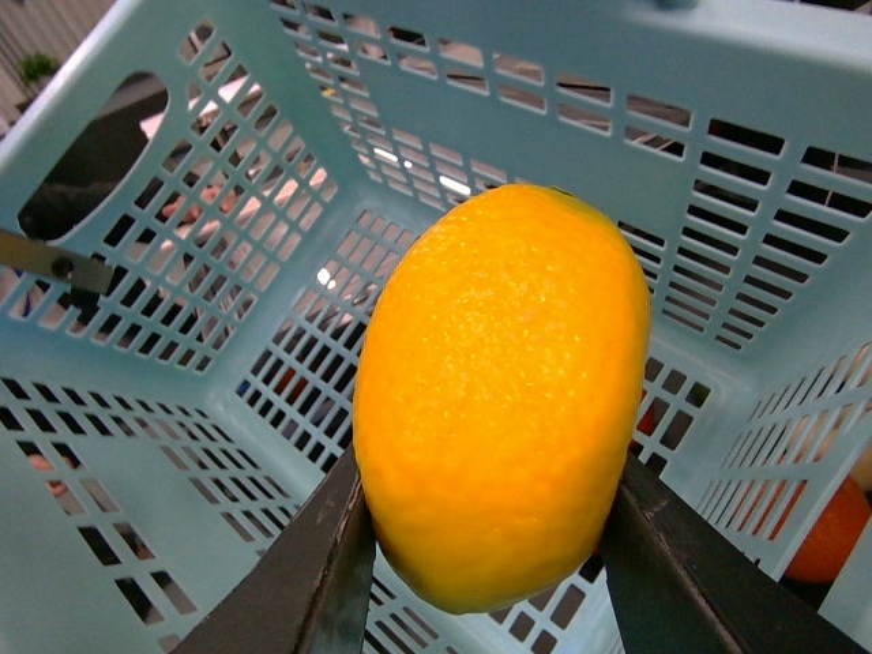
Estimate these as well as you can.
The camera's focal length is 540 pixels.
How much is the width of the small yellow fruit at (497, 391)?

roughly 42mm

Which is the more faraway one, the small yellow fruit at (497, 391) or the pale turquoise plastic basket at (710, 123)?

Looks like the pale turquoise plastic basket.

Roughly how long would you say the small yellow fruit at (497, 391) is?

I'd put the small yellow fruit at (497, 391) at 69mm.

